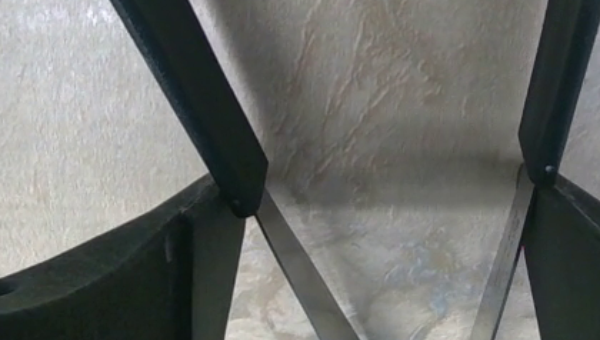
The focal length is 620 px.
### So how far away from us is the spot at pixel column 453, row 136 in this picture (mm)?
143 mm.

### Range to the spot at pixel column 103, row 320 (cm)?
8.3 cm.

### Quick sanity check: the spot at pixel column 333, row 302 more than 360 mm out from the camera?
No.

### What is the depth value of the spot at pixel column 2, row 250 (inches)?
7.1 in.

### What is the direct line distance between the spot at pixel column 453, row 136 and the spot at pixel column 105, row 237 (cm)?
7.9 cm.

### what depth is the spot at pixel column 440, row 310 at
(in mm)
174 mm.

